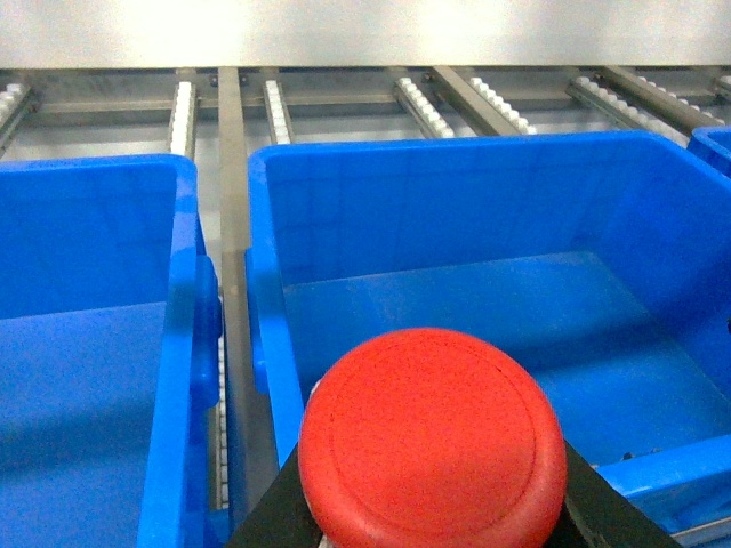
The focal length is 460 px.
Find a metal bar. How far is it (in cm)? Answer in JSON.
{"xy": [486, 120], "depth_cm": 85.0}
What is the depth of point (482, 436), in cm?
6.6
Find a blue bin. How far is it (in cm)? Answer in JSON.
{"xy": [110, 305], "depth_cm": 44.5}
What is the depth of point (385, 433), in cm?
6.6
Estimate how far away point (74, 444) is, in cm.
36.2
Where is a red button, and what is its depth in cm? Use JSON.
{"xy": [432, 442], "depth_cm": 6.5}
